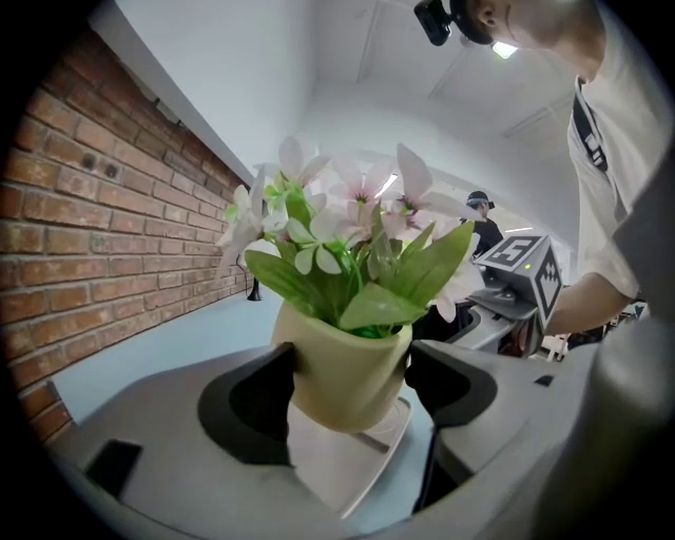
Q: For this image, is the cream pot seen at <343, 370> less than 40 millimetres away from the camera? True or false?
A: false
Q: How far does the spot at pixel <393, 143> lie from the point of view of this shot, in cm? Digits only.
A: 127
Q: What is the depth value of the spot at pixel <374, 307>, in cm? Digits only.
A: 9
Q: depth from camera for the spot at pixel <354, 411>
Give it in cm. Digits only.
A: 8
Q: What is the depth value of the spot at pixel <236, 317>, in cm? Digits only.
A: 55
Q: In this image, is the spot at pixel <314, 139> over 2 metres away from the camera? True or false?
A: false
